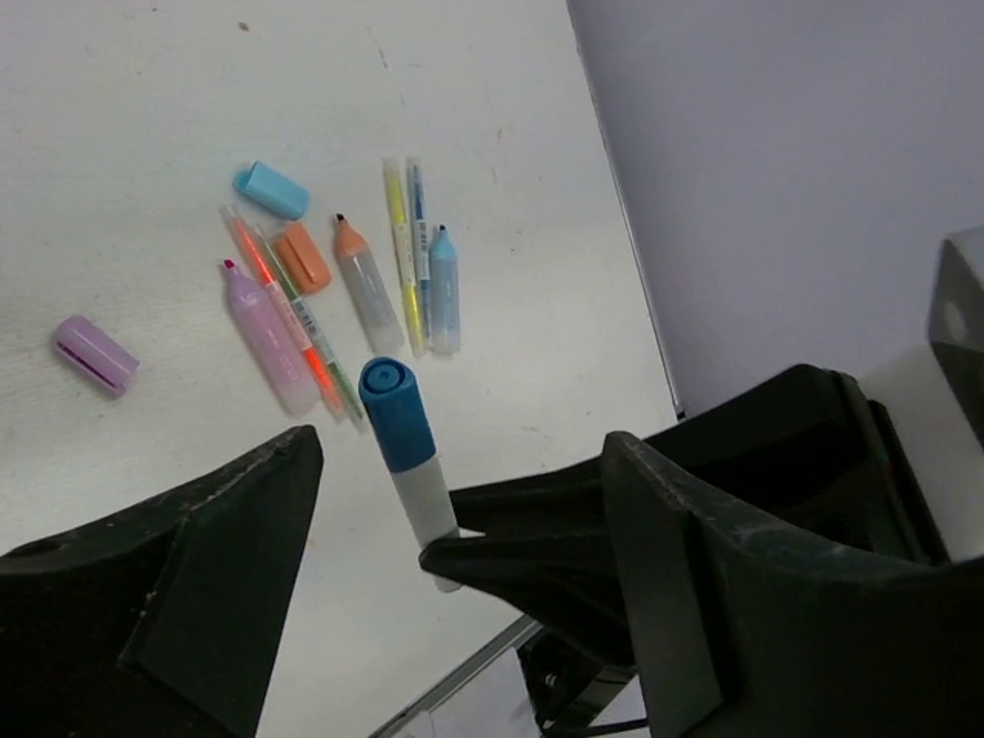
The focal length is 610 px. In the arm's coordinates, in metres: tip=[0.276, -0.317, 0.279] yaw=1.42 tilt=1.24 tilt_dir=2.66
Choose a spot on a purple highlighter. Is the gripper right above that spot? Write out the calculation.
Purple highlighter: at (83, 345)
Spot straight below the gripper: (157, 479)
Offset right in the picture ≈ -0.047 m
Offset up in the picture ≈ 0.065 m
Picture right, in the arm's axes = (cos(yaw), sin(yaw)) = (cos(1.42), sin(1.42)) = (0.150, 0.989)
Picture up, in the arm's axes = (-sin(yaw), cos(yaw)) = (-0.989, 0.150)
Move = offset right · picture right + offset up · picture up = -0.047 · (0.150, 0.989) + 0.065 · (-0.989, 0.150) = (-0.071, -0.037) m
Target = tip + move = (0.276, -0.317) + (-0.071, -0.037) = (0.205, -0.354) m
Distance to move = √((-0.071)² + (-0.037)²) = 0.080 m
Lined up (within 0.02 m)? 0.080 ≥ 0.02, so no
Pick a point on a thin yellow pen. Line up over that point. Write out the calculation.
Thin yellow pen: at (391, 169)
Spot straight below the gripper: (157, 479)
Offset right in the picture ≈ 0.136 m
Offset up in the picture ≈ 0.242 m
Picture right, in the arm's axes = (cos(yaw), sin(yaw)) = (cos(1.42), sin(1.42)) = (0.150, 0.989)
Picture up, in the arm's axes = (-sin(yaw), cos(yaw)) = (-0.989, 0.150)
Move = offset right · picture right + offset up · picture up = 0.136 · (0.150, 0.989) + 0.242 · (-0.989, 0.150) = (-0.219, 0.171) m
Target = tip + move = (0.276, -0.317) + (-0.219, 0.171) = (0.057, -0.146) m
Distance to move = √((-0.219)² + 0.171²) = 0.278 m
Lined up before moving (within 0.02 m)? 0.278 ≥ 0.02, so no
